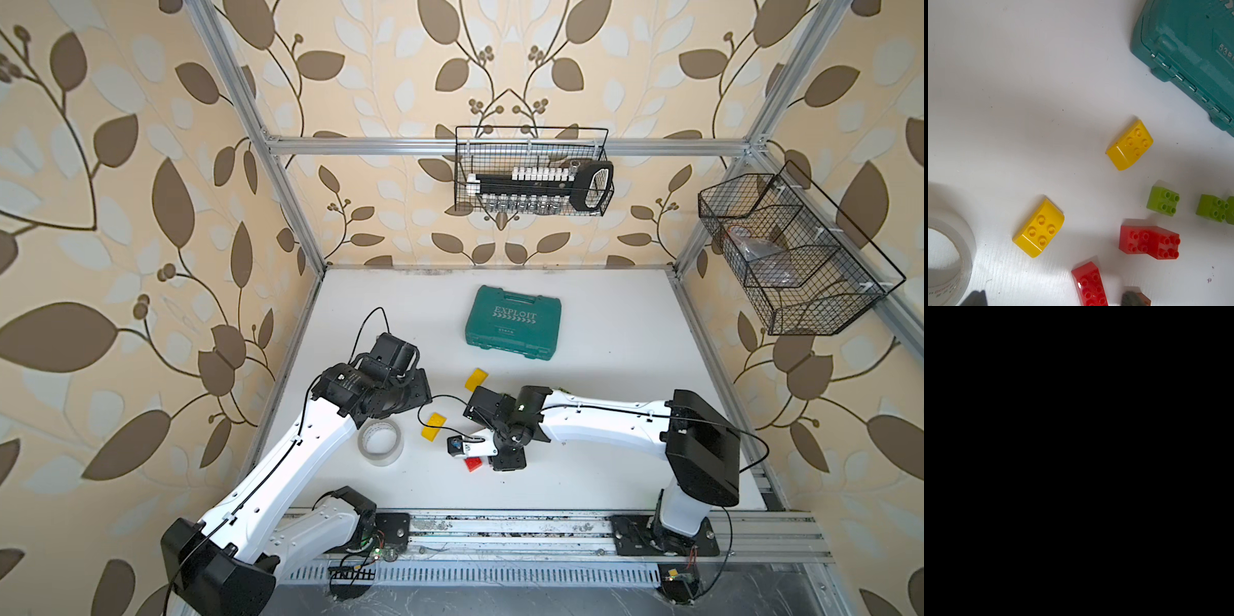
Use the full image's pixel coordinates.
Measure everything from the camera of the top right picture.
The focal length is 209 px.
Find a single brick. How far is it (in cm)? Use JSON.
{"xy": [1162, 202], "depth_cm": 28.1}
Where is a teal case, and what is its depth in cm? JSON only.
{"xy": [1225, 62], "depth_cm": 25.2}
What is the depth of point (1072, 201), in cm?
26.7
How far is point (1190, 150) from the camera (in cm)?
31.3
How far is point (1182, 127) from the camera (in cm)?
30.6
